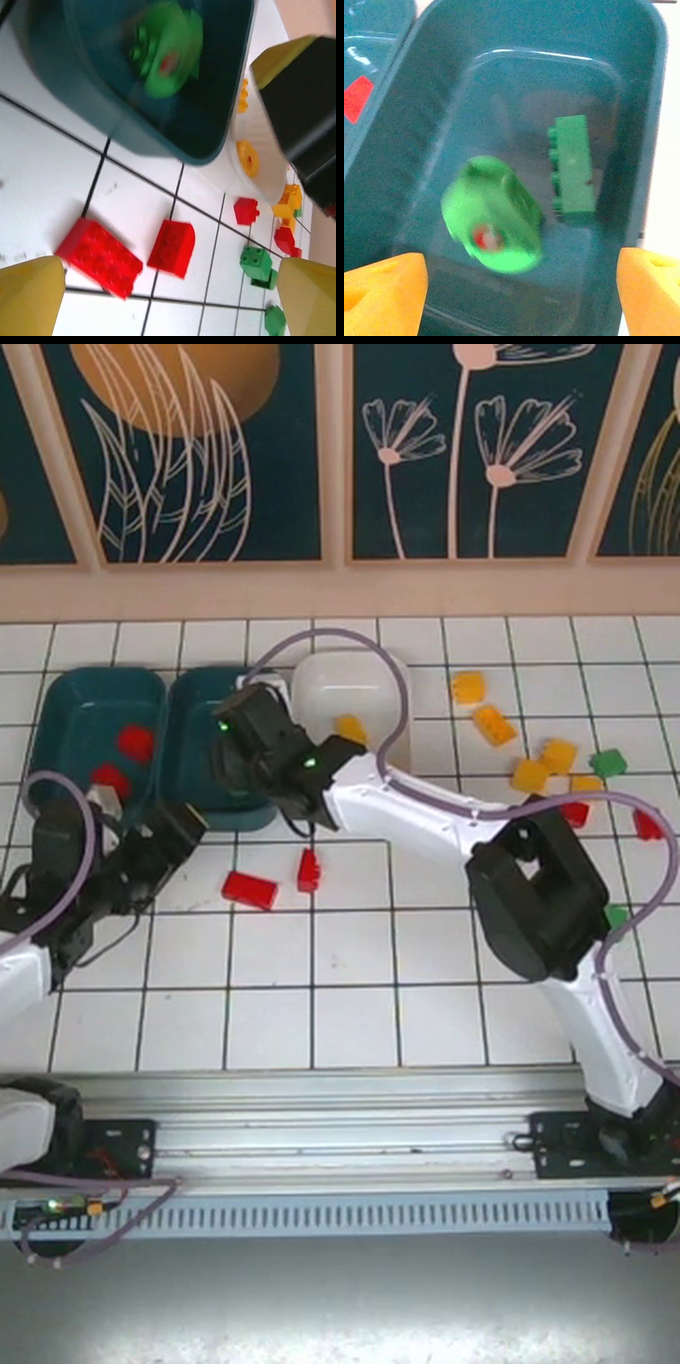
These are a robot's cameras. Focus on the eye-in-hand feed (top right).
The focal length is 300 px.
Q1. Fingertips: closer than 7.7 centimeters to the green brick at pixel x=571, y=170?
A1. No

